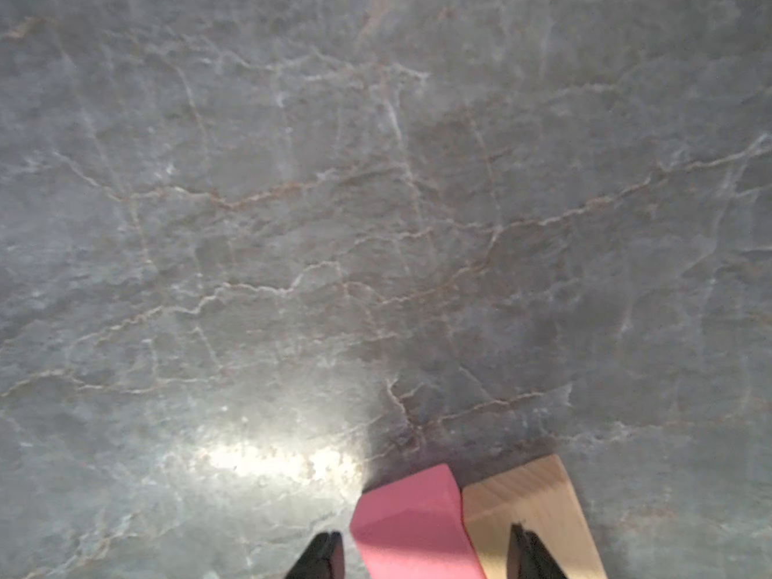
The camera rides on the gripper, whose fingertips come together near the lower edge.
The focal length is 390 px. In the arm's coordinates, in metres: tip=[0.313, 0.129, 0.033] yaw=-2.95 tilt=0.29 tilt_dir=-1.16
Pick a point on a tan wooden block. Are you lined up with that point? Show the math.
Tan wooden block: pixel (532, 499)
Where the gripper would land: (422, 552)
Error right in the picture ~ 0.028 m
Error up in the picture ~ 0.012 m
Picture right, in the arm's axes = (cos(yaw), sin(yaw)) = (cos(-2.95), sin(-2.95)) = (-0.982, -0.190)
Picture up, in the arm's axes = (-sin(yaw), cos(yaw)) = (0.190, -0.982)
Move = error right * picture right + error up * picture up = 0.028 * (-0.982, -0.190) + 0.012 * (0.190, -0.982) = (-0.025, -0.017) m
Goal = tip + move = (0.313, 0.129) + (-0.025, -0.017) = (0.288, 0.112) m
Distance to move = sqrt((-0.025)**2 + (-0.017)**2) = 0.030 m
Lined up (within 0.02 m)? 0.030 >= 0.02, so no
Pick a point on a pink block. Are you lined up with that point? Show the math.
Pink block: pixel (422, 576)
Where the gripper would land: (422, 552)
Error right in the picture ~ 0.000 m
Error up in the picture ~ -0.006 m
Picture right, in the arm's axes = (cos(yaw), sin(yaw)) = (cos(-2.95), sin(-2.95)) = (-0.982, -0.190)
Picture up, in the arm's axes = (-sin(yaw), cos(yaw)) = (0.190, -0.982)
Move = error right * picture right + error up * picture up = 0.000 * (-0.982, -0.190) + (-0.006) * (0.190, -0.982) = (-0.001, 0.006) m
Goal = tip + move = (0.313, 0.129) + (-0.001, 0.006) = (0.312, 0.135) m
Distance to move = sqrt((-0.001)**2 + 0.006**2) = 0.006 m
Lined up (within 0.02 m)? 0.006 < 0.02, so yes
